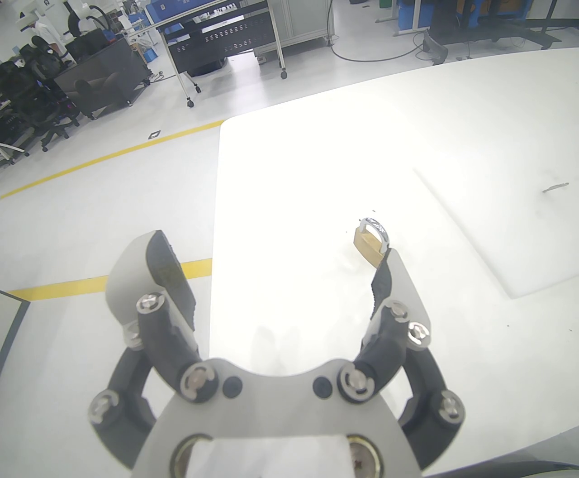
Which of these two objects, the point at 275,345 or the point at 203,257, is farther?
the point at 203,257

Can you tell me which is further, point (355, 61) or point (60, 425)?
point (355, 61)

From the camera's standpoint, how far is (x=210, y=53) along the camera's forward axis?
6.922ft

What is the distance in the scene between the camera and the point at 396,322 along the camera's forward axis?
80 millimetres

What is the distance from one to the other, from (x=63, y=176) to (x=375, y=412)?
3.288m

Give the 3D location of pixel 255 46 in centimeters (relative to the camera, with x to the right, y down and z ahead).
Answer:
(-27.0, -197.0, 213.3)

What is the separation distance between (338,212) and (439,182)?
141mm

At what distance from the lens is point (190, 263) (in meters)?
1.188

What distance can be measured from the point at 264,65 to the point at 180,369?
124.13 inches

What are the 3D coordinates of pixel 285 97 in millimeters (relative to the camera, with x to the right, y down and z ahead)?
(33, -1268, 1914)

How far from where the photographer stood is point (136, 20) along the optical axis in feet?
10.162

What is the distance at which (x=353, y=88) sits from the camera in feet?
1.426

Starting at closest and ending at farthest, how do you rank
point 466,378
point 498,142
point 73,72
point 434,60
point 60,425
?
point 466,378 < point 498,142 < point 60,425 < point 434,60 < point 73,72

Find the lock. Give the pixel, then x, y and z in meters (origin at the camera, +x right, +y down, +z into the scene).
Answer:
(372, 244), at (0.093, 0.006, 0.219)

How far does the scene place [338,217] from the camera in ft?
0.928

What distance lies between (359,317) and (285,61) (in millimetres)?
3001

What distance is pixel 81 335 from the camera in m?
1.108

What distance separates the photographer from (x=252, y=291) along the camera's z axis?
254mm
